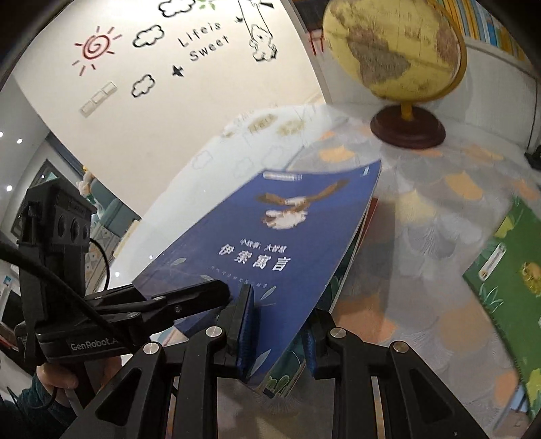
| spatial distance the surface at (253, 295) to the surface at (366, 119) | 368mm. |
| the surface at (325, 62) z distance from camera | 302mm. |
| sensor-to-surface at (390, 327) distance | 139mm. |
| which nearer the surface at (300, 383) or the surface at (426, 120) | The surface at (300, 383). |
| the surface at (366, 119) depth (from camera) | 308mm. |
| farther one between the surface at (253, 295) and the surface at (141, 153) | The surface at (141, 153). |
